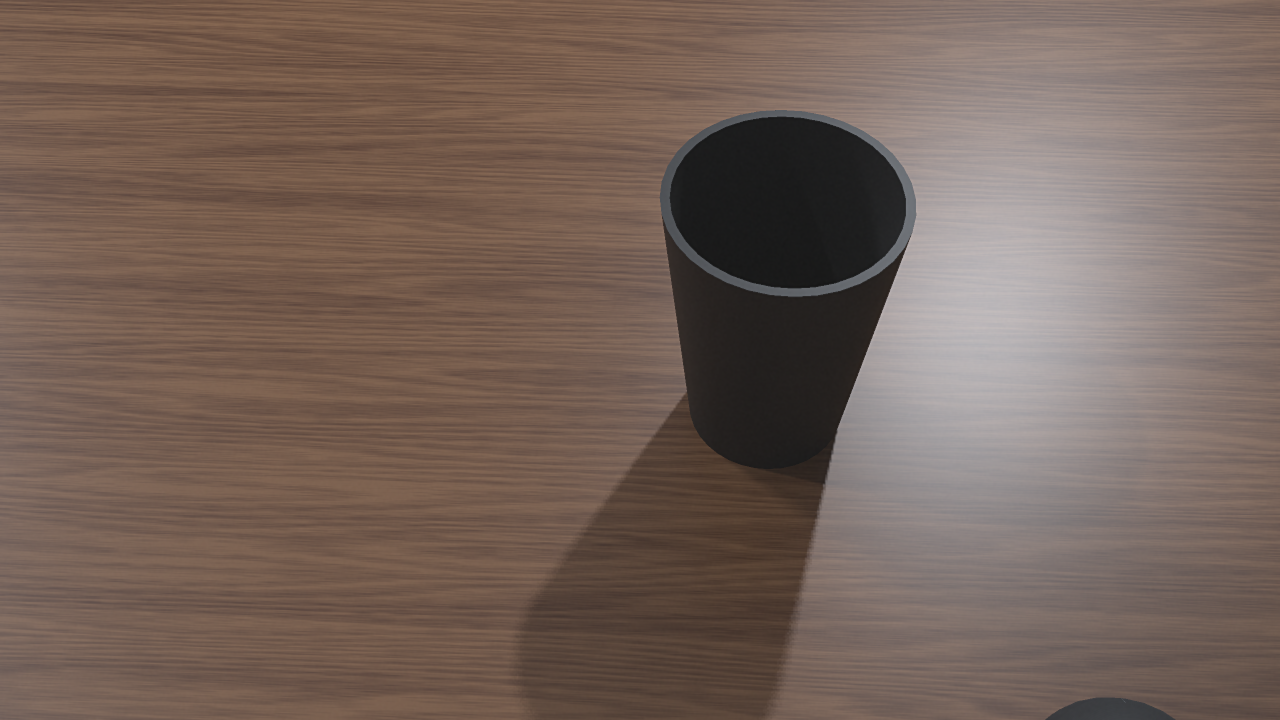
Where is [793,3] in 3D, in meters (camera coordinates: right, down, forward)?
(0.068, -0.159, 0.678)

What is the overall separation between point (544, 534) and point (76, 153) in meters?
0.267

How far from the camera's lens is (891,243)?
0.472 meters

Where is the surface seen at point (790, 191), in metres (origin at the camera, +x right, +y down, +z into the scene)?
(0.050, -0.056, 0.502)

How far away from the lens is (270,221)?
0.597 metres

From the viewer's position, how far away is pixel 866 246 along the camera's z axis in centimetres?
49.4

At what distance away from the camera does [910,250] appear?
0.588 m

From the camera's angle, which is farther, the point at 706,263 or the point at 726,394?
the point at 726,394

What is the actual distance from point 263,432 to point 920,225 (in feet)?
0.858

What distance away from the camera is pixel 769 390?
0.481 metres

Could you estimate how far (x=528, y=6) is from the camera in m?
0.677

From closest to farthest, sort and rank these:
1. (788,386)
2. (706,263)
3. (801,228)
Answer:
(706,263), (788,386), (801,228)

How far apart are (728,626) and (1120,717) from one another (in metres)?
0.128

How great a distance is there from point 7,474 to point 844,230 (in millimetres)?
298

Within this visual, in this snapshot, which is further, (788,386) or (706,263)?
(788,386)

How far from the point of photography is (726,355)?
1.548 ft

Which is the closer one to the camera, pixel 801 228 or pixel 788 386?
pixel 788 386

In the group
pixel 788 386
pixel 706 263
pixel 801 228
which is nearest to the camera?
pixel 706 263

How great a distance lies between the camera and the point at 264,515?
51.5cm

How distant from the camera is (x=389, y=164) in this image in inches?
24.27

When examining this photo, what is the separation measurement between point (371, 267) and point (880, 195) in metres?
0.208

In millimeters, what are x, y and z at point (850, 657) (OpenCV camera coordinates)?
(67, 94, 483)
